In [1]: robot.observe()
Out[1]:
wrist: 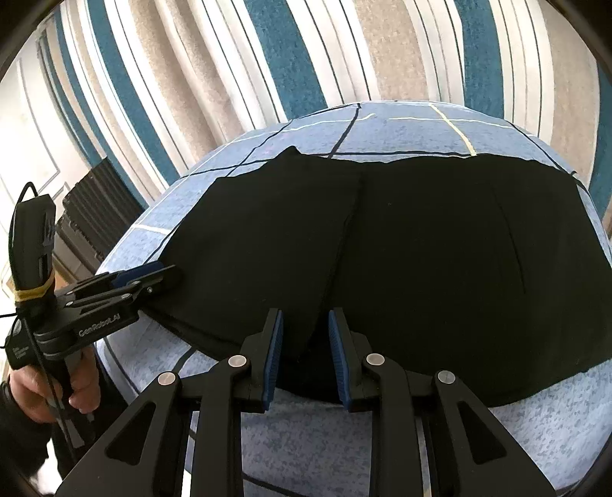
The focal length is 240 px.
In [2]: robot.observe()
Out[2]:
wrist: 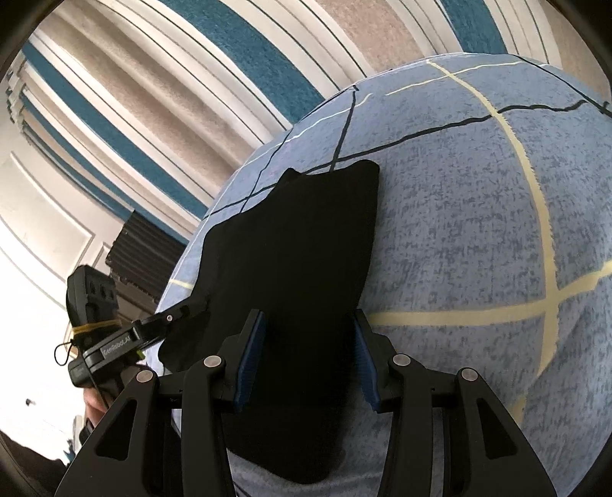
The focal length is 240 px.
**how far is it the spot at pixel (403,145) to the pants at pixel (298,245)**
115 millimeters

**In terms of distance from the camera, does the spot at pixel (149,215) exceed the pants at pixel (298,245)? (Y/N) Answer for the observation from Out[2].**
Y

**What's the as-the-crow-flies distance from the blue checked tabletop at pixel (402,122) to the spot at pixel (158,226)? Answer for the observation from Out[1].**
373 millimeters

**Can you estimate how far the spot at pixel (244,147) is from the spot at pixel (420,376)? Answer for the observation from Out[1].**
445 millimeters

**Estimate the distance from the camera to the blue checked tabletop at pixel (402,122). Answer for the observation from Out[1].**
275 millimeters

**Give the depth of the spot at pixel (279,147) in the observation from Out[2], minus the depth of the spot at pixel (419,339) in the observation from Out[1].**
290 millimeters

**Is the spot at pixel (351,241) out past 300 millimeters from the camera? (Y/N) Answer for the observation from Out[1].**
N

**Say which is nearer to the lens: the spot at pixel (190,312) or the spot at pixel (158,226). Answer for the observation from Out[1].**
The spot at pixel (190,312)

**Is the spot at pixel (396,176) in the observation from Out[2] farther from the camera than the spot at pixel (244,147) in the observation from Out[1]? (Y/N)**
N

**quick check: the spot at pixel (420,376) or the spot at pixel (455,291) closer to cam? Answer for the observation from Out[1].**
The spot at pixel (420,376)

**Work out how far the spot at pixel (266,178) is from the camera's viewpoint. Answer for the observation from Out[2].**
317 millimeters

